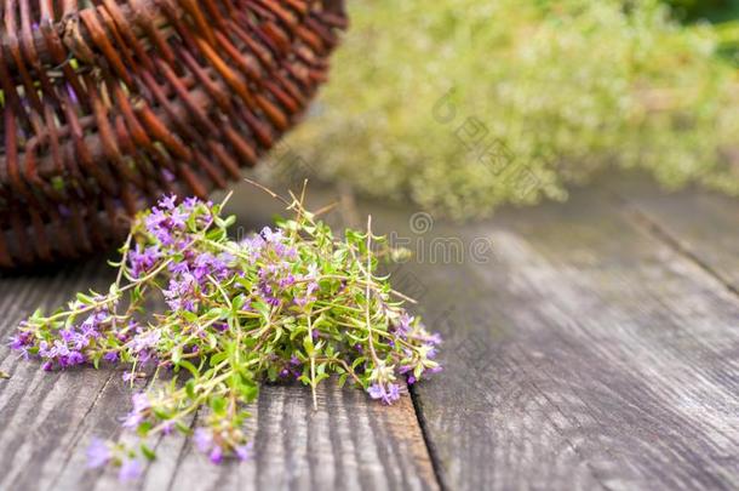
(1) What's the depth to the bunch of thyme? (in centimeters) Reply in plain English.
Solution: Looks like 55.6 centimeters.
